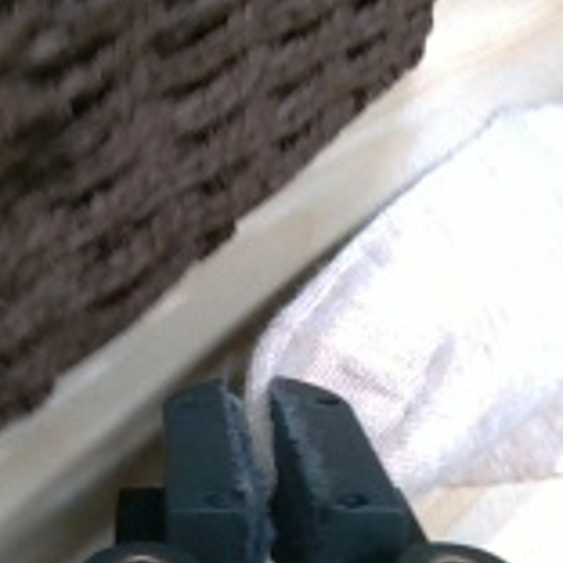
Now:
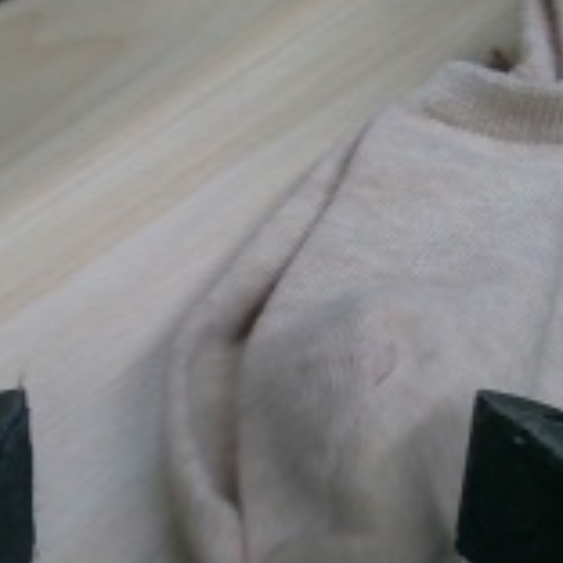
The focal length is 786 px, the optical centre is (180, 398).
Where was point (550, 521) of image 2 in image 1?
on the gripper
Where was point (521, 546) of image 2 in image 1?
on the gripper
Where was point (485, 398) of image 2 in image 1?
on the gripper
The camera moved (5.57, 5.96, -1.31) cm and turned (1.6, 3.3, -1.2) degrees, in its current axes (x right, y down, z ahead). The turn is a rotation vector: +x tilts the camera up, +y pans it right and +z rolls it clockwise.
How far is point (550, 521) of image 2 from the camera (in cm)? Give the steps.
Same point in image 1: it moves with the camera, so can't triangulate
Estimated depth ~ 7.8 cm
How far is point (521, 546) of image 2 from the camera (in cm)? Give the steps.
Same point in image 1: it moves with the camera, so can't triangulate
Estimated depth ~ 8.3 cm
